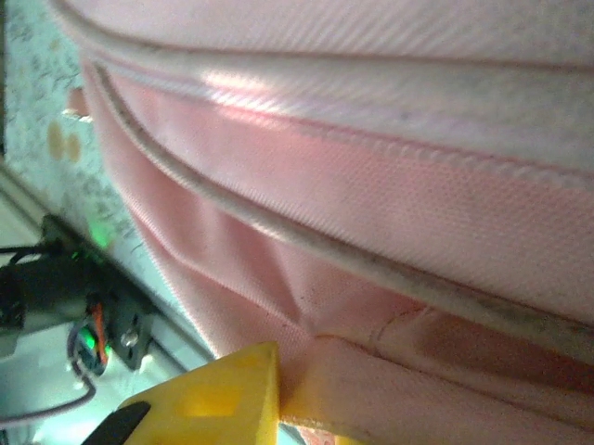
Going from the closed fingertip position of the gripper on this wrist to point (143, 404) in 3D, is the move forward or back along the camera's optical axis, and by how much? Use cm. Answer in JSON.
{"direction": "back", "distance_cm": 3.0}

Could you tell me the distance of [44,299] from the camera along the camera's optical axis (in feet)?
0.968

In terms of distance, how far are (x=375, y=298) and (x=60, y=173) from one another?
38.0 centimetres

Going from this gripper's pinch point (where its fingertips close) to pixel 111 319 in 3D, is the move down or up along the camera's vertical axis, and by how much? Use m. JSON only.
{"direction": "down", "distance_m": 0.051}

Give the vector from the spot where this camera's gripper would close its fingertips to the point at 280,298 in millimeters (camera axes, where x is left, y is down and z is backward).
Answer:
(8, -8, -39)

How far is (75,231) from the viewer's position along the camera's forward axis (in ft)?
1.193

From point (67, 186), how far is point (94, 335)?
0.496 feet

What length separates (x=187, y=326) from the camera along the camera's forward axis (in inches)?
10.61

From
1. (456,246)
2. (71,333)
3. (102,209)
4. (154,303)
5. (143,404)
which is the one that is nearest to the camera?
(143,404)

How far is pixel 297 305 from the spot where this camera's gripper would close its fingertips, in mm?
37

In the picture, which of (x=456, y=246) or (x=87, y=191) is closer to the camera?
(x=456, y=246)

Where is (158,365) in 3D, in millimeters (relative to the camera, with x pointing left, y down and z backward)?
(118, 120, -301)

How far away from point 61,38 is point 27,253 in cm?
21.8

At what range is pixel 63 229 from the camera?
369mm

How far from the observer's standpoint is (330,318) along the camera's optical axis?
0.390ft

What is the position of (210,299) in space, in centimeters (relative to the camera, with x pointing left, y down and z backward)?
(3.8, 3.3, -15.2)

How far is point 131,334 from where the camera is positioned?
0.299 meters

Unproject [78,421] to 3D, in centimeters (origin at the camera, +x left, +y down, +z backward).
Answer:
(25.6, 23.1, -41.5)

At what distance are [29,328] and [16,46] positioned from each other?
31.8cm

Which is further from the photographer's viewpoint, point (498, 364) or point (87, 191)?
point (87, 191)

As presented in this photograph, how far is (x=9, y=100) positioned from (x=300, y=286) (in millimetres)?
490

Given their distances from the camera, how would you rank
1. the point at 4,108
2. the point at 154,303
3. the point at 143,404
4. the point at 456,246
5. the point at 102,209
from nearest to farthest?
the point at 143,404, the point at 456,246, the point at 154,303, the point at 102,209, the point at 4,108

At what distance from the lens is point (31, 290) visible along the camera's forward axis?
0.290 m

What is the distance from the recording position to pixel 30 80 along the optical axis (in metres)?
0.389

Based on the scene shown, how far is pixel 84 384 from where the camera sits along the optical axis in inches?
14.31

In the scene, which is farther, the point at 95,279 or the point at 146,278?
the point at 95,279

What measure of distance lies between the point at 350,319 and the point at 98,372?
34.9 cm
